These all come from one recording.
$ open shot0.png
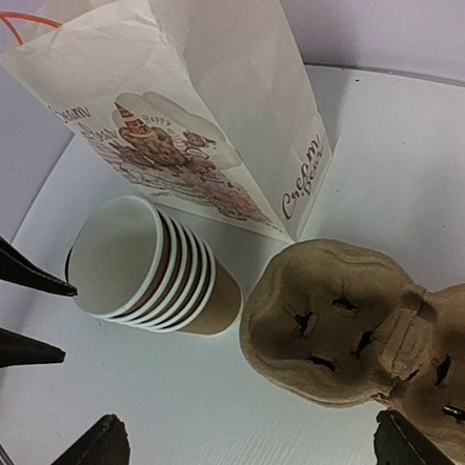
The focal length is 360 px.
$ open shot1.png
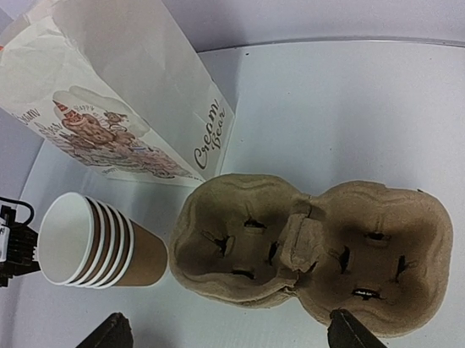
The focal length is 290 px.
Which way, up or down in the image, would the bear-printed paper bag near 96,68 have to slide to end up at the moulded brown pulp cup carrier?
down
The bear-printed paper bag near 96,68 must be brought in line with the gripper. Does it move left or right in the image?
right
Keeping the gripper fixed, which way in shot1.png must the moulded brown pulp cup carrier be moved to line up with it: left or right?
left
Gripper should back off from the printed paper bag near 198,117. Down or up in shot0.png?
down
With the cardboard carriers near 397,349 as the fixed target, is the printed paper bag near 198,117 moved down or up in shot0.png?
down
